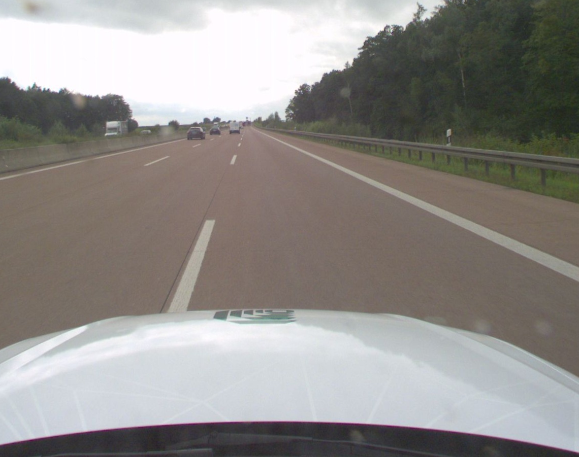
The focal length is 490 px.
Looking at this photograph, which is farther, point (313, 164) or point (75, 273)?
point (313, 164)

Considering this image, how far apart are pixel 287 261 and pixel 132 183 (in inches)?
347

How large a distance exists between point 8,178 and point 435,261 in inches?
551

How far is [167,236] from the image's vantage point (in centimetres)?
694

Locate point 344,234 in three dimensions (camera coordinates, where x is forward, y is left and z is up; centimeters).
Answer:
(700, -71, -4)

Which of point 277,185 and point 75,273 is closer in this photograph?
point 75,273

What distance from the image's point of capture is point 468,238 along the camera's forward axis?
6880 mm

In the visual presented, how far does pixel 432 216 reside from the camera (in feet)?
27.3

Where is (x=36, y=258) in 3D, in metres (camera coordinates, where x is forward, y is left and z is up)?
(5.74, 3.00, -0.34)

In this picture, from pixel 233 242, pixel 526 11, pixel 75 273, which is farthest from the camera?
pixel 526 11

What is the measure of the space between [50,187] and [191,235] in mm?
7493

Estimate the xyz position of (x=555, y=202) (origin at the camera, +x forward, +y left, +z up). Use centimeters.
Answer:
(979, -490, 57)

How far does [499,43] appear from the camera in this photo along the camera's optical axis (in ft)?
248

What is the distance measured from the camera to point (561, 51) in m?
54.0

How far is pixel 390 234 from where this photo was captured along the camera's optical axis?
23.3 feet

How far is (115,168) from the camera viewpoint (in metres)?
17.9

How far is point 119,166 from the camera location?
62.0 ft

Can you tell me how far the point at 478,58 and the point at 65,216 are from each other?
7004 centimetres

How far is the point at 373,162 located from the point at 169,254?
14.8 m

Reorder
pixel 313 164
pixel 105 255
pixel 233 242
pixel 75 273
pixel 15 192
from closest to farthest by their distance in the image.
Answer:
pixel 75 273 → pixel 105 255 → pixel 233 242 → pixel 15 192 → pixel 313 164

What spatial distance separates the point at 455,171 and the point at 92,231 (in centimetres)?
1135

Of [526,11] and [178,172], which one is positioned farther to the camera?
[526,11]

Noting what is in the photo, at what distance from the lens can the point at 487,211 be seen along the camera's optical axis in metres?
8.86
